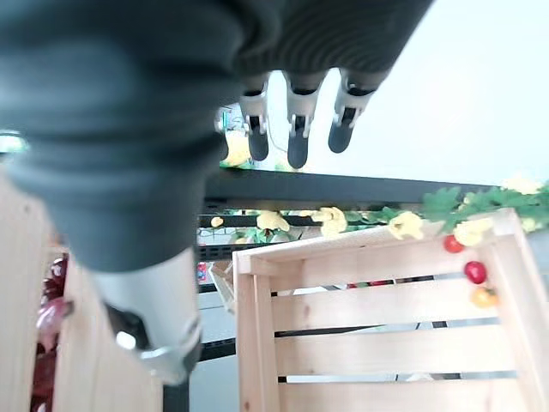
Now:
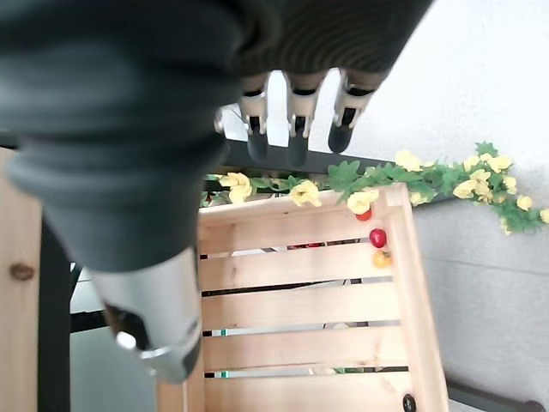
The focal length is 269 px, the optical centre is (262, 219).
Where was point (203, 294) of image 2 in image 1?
[276, 335]
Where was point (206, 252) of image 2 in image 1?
[276, 289]
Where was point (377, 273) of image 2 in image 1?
[480, 314]
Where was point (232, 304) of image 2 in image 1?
[305, 347]
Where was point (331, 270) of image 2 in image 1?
[421, 310]
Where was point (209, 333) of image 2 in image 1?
[284, 379]
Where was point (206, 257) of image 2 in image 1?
[276, 294]
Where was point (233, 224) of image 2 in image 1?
[303, 259]
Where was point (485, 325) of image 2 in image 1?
out of view
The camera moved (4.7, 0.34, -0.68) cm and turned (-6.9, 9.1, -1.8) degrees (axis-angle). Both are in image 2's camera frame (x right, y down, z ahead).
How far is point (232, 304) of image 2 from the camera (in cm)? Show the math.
Match in image 1: (305, 347)
Lens distortion: small
With the camera's turn undone = (305, 347) rotated by (6.9, -9.1, 1.8) degrees = (258, 309)
Parallax in x = 258 - 232 = 26 px
Pixels from centre = 258 - 262 = -4 px
Depth = (focal length * move right - pixels from centre * move ahead) / parallax = (269 * 4.7 - (-4) * (-0.68)) / 26 = (1264.3 - 2.72) / 26 = 1261.58 / 26 = 48.5 cm
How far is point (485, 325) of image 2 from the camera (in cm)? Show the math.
Match in image 1: out of view, so can't triangulate
Depth: about 56.6 cm
